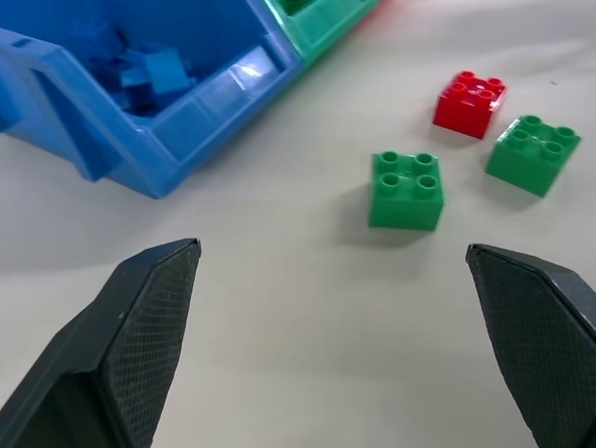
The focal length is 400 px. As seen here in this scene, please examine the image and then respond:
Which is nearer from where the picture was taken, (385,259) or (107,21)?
(385,259)

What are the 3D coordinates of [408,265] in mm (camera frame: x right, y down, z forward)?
(48, 18, 171)

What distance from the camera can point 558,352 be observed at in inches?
2.60

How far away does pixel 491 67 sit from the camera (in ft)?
0.929

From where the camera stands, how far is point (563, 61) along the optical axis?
282mm

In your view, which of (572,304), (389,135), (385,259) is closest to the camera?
(572,304)

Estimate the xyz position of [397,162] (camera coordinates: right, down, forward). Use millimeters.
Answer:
(47, -29, 185)

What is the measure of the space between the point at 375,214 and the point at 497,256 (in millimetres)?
95

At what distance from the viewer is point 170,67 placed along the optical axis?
0.227 meters

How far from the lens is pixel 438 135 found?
23.6 cm

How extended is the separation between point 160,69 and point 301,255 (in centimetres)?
13.7

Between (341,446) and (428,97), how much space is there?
0.223 meters

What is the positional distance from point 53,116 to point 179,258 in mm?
139

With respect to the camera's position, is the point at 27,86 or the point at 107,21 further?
the point at 107,21

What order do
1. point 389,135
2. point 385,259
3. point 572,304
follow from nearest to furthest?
point 572,304, point 385,259, point 389,135

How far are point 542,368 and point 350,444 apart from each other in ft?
0.232

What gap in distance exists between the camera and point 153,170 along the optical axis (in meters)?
0.178

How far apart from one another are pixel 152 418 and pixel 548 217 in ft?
0.617

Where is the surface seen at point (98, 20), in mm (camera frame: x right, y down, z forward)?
(-130, -133, 260)

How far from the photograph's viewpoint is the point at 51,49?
0.159 meters

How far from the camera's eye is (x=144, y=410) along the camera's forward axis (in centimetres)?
6.8

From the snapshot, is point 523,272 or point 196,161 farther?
point 196,161

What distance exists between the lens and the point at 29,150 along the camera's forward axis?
245 millimetres
